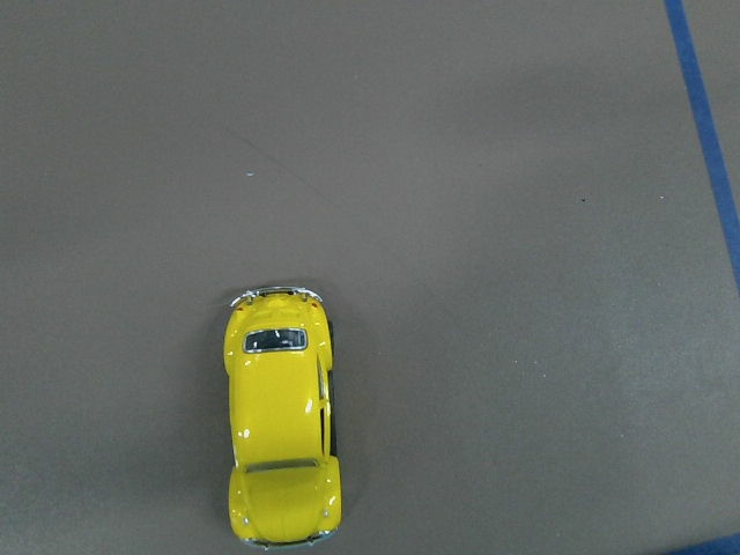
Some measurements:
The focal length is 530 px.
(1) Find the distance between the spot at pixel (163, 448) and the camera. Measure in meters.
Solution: 0.235 m
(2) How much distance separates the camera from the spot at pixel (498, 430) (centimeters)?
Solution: 24.8 cm
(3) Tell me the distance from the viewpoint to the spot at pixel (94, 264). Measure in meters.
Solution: 0.246 m
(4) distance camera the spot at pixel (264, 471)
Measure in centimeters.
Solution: 20.6 cm
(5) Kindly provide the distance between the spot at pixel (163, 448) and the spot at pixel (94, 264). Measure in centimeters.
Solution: 9.0 cm
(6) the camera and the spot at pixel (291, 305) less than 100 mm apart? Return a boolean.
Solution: False
